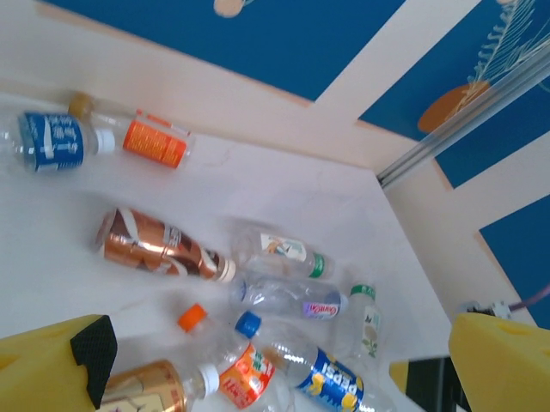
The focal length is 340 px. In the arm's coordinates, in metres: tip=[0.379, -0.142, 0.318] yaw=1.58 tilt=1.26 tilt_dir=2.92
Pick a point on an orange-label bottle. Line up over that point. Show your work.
Orange-label bottle: pixel (155, 143)
Spot straight below the gripper: below the image
Offset right in the image ≈ -0.032 m
Offset up in the image ≈ 0.322 m
Image right, in the arm's axes = (cos(yaw), sin(yaw)) = (cos(1.58), sin(1.58)) = (-0.009, 1.000)
Image up, in the arm's axes = (-sin(yaw), cos(yaw)) = (-1.000, -0.009)
Move = offset right · image right + offset up · image up = -0.032 · (-0.009, 1.000) + 0.322 · (-1.000, -0.009) = (-0.322, -0.035) m
New position = tip + move = (0.379, -0.142) + (-0.322, -0.035) = (0.057, -0.177) m
Distance to move = √((-0.322)² + (-0.035)²) = 0.324 m
Already lined up (within 0.02 m)? 0.324 ≥ 0.02, so no
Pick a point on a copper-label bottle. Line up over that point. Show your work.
Copper-label bottle: pixel (155, 248)
Spot straight below the gripper: below the image
Offset right in the image ≈ 0.007 m
Offset up in the image ≈ 0.170 m
Image right, in the arm's axes = (cos(yaw), sin(yaw)) = (cos(1.58), sin(1.58)) = (-0.009, 1.000)
Image up, in the arm's axes = (-sin(yaw), cos(yaw)) = (-1.000, -0.009)
Move = offset right · image right + offset up · image up = 0.007 · (-0.009, 1.000) + 0.170 · (-1.000, -0.009) = (-0.170, 0.005) m
New position = tip + move = (0.379, -0.142) + (-0.170, 0.005) = (0.209, -0.137) m
Distance to move = √((-0.170)² + 0.005²) = 0.170 m
Already lined up (within 0.02 m)? 0.170 ≥ 0.02, so no
